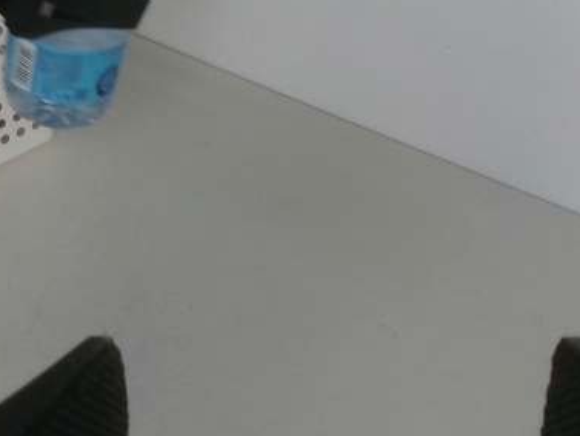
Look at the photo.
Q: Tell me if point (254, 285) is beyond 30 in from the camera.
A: No.
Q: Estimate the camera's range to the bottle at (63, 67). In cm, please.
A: About 35 cm.
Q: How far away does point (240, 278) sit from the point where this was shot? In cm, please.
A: Depth: 51 cm.
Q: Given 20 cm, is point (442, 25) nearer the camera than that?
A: No.
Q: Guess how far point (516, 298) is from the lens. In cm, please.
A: Depth: 51 cm.
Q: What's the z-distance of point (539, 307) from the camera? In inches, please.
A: Around 20 in.
